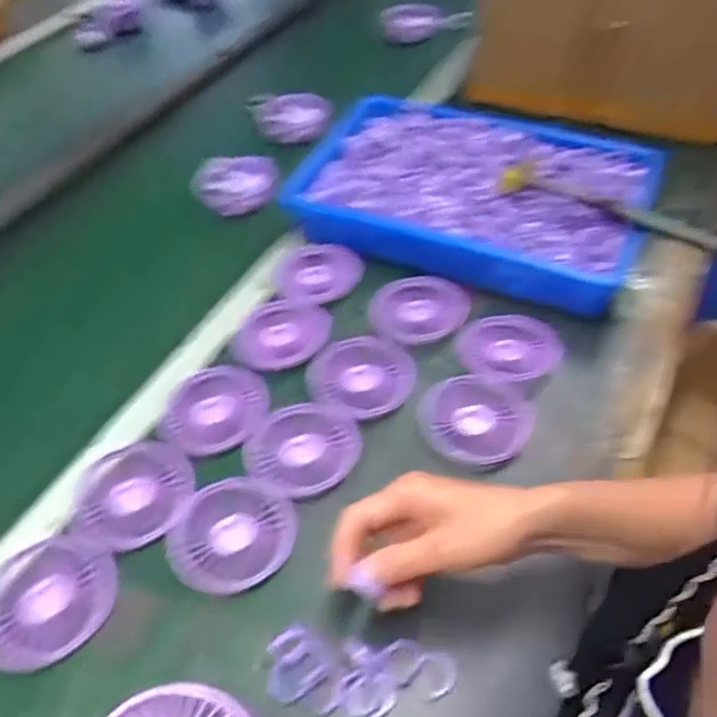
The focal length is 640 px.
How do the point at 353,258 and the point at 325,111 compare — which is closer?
the point at 353,258

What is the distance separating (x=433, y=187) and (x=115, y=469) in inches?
17.15

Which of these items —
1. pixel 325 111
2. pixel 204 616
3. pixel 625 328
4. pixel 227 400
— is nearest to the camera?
pixel 204 616

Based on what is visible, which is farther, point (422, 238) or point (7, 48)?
point (7, 48)

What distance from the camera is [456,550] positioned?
0.397 meters

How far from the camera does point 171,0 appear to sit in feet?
4.113

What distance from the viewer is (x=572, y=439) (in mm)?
559

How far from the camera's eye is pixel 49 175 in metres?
1.051

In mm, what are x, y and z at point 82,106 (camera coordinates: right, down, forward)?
(-532, -486, 1240)

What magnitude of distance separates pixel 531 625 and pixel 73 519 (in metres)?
0.367

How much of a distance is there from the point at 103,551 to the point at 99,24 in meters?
0.996

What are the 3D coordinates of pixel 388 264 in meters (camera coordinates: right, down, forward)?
(0.033, -0.103, 0.700)

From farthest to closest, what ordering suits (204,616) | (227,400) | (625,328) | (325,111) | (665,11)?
(665,11) > (325,111) > (625,328) > (227,400) > (204,616)

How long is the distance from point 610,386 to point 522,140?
1.105ft

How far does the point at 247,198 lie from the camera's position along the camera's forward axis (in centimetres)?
78.8

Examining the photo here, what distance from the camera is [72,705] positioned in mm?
435

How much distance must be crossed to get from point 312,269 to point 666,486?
412mm

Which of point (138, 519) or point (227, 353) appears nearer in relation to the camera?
point (138, 519)

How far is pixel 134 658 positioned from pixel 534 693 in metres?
0.288

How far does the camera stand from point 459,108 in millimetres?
812

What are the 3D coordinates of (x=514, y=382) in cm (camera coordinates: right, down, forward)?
(14.2, 2.2, 58.3)

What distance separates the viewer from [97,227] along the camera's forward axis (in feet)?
3.507

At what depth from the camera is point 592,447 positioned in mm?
555
